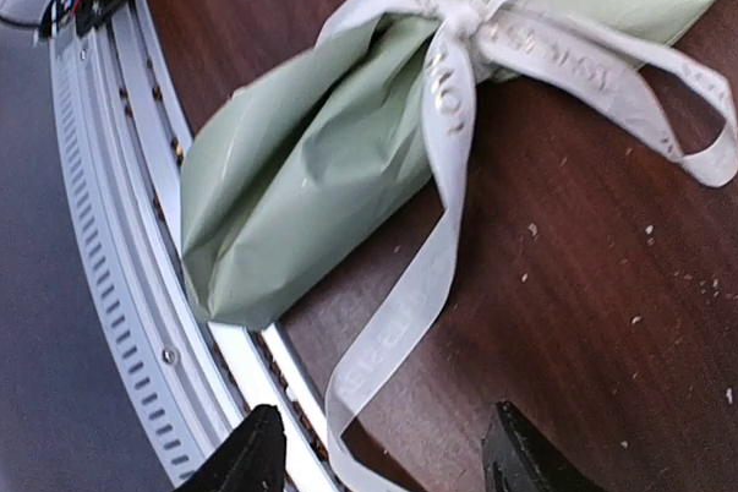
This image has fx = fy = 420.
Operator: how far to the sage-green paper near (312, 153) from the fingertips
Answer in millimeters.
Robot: 94 millimeters in a straight line.
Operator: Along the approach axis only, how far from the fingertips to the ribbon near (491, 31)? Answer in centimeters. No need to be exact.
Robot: About 11 centimeters along the axis.
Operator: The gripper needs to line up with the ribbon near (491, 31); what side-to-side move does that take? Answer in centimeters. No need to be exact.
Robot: It comes to 4 centimeters right.
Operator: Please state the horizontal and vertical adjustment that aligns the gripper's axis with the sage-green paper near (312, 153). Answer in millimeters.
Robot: Move 25 millimeters left and 44 millimeters up.
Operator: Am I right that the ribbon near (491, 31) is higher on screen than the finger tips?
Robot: Yes.
